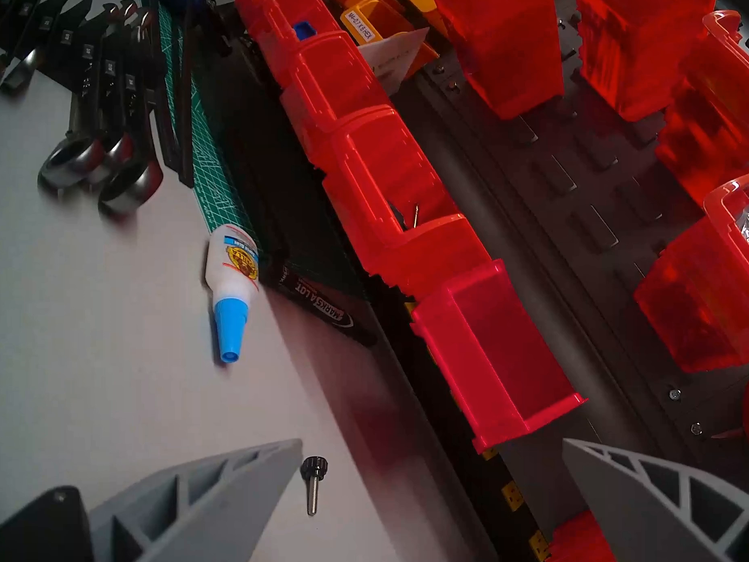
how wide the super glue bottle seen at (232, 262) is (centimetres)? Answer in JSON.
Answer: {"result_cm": 2.6}
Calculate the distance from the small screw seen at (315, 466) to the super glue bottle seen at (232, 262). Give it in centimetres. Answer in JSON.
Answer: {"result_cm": 13.2}
